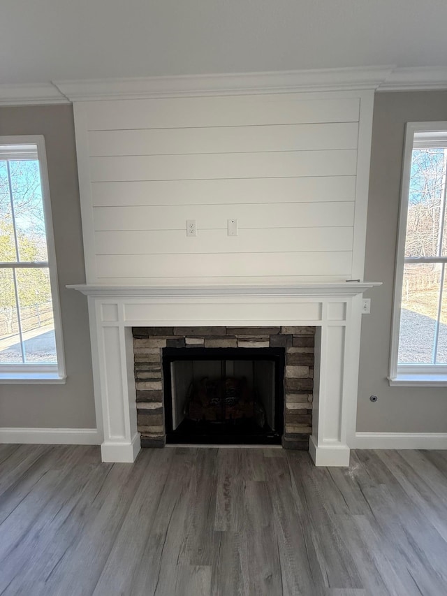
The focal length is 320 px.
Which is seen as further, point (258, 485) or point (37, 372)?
point (37, 372)

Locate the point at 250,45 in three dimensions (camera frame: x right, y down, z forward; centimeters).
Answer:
(14, -131, 168)

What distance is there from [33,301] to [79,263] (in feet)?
1.75

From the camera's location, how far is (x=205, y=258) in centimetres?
218

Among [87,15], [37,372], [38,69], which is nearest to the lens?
[87,15]

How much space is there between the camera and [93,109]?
2090 mm

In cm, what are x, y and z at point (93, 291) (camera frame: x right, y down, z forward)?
(-85, -4, 211)

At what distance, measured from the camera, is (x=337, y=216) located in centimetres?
212

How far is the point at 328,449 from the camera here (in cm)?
221

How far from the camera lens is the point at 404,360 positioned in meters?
2.39

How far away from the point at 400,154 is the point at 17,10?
220cm

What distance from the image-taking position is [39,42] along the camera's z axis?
165 cm

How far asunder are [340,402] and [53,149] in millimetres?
2591

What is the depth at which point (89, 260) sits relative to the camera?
7.34ft

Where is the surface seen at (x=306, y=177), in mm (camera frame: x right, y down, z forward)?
(535, -776, 2088)

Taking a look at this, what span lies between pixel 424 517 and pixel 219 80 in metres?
2.80

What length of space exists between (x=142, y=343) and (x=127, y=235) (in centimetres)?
78

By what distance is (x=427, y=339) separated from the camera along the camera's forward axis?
2.38m

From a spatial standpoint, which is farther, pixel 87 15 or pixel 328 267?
pixel 328 267

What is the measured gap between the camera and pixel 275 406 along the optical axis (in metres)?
2.45

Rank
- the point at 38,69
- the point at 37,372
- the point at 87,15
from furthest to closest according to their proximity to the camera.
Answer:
the point at 37,372, the point at 38,69, the point at 87,15

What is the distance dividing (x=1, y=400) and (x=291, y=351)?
2.24m

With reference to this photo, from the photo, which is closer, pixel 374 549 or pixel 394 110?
pixel 374 549
